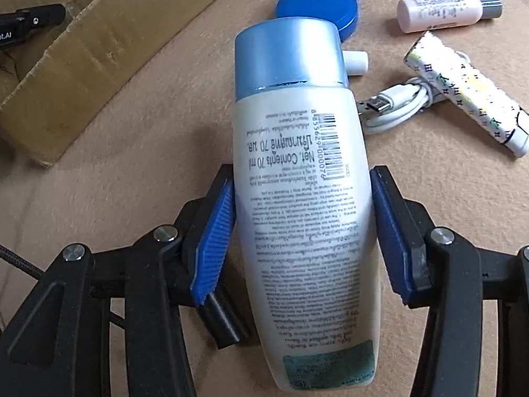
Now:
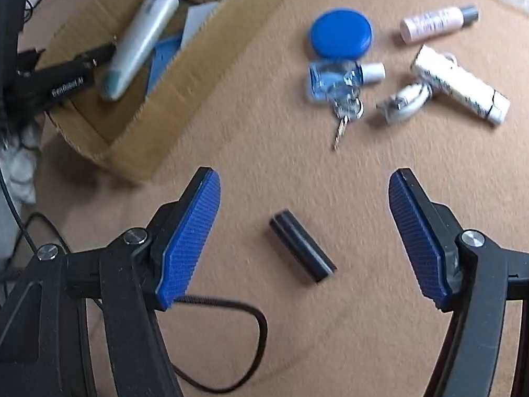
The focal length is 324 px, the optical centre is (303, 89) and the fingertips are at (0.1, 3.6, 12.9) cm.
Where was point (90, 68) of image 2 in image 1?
[23, 23]
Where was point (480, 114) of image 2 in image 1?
[498, 138]
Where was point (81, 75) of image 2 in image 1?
[11, 28]
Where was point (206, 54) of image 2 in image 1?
[135, 12]
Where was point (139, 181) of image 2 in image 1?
[42, 161]
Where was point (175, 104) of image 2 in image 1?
[88, 71]
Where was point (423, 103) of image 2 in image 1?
[417, 111]
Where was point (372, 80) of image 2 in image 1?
[351, 73]
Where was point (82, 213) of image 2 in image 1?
out of view
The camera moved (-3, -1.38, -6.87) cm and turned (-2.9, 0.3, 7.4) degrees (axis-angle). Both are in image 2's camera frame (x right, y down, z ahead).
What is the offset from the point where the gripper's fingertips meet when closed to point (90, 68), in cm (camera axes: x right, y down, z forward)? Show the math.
In image 1: (23, 23)
Lens distortion: too large to triangulate
Estimated depth ≈ 23.0 cm
Right of the camera ≈ -17.9 cm
Down from the camera ≈ -1.8 cm
Offset = (right, down, depth) - fingertips = (-17.9, -1.8, 23.0) - (0.1, 3.6, 12.9) = (-18.0, -5.4, 10.1) cm
Would closing now pinch that exact spot? no
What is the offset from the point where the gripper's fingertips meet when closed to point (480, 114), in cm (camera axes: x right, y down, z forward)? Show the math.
In image 1: (498, 138)
Lens distortion: large, but it mostly cancels out here
Corrected for the turn = (498, 138) rotated by (2.9, -0.3, -7.4) degrees = (498, 96)
Disparity in x = 498 - 480 = 18 px
Pixels from centre = 498 - 303 = 195 px
Depth = (focal length * move right - pixels from centre * move ahead) / disparity = (324 * (-3) - 195 * (-6.87)) / 18 = (-972 - (-1339.65)) / 18 = 367.65 / 18 = 20.4 cm
Right of the camera ≈ 12.5 cm
Down from the camera ≈ 1.8 cm
Offset = (right, down, depth) - fingertips = (12.5, 1.8, 20.4) - (0.1, 3.6, 12.9) = (12.4, -1.8, 7.5) cm
Would closing now pinch that exact spot? no
